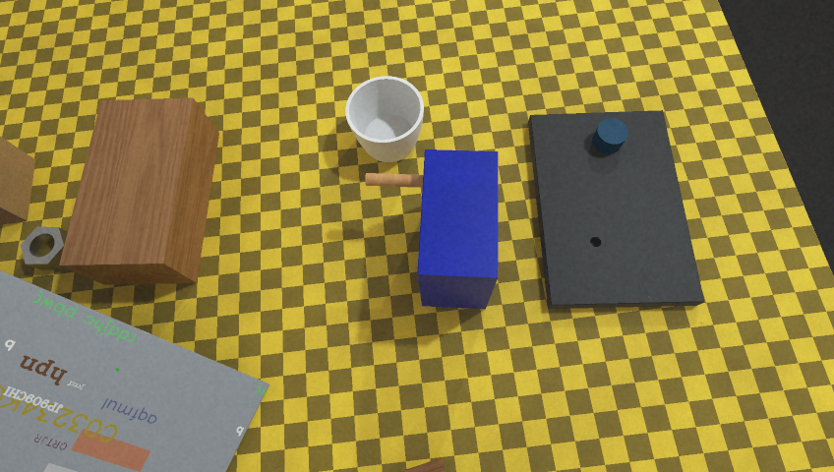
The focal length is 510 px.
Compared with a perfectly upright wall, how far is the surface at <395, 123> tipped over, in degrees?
Approx. 90°

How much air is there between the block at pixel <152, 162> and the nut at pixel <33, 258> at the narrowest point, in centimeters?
Approx. 2 cm

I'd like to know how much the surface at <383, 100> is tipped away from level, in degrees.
Approx. 79°

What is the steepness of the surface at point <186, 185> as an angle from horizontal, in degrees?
Approx. 90°

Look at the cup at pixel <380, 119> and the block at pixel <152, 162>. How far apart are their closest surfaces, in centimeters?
Approx. 10 cm

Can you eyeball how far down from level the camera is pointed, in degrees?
Approx. 69°

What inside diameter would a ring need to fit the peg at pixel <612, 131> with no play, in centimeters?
Approx. 2 cm

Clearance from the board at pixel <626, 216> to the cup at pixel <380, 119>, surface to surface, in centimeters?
Approx. 8 cm

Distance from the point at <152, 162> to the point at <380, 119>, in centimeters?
Approx. 15 cm

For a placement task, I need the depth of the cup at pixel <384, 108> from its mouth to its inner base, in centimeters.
Approx. 3 cm

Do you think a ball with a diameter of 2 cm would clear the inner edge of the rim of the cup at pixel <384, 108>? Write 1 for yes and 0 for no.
1

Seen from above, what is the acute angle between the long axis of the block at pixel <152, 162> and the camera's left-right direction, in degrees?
Approx. 90°

